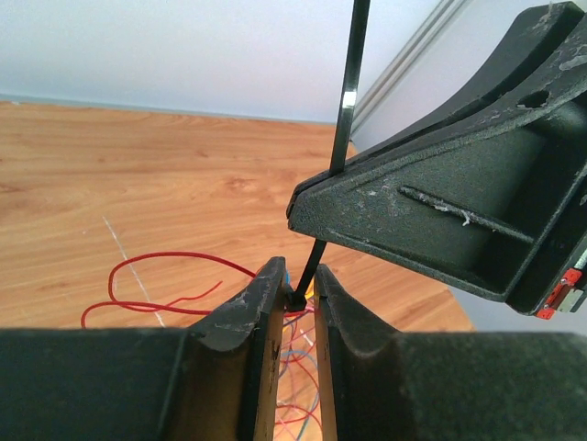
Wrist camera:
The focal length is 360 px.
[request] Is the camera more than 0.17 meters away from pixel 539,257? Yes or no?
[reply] No.
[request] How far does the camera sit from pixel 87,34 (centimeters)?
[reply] 44.9 centimeters.
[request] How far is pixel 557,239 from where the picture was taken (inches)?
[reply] 4.5 inches.
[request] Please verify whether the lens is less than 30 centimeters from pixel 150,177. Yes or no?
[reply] No.
